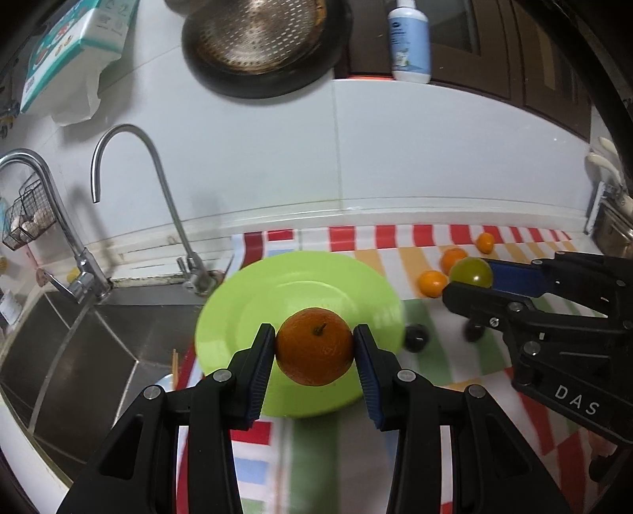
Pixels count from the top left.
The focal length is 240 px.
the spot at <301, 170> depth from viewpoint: 337 mm
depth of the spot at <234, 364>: 88 mm
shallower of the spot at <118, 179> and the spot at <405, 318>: the spot at <405, 318>
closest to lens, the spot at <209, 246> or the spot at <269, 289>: the spot at <269, 289>
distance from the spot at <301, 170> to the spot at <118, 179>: 346 mm
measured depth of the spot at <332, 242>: 373 mm
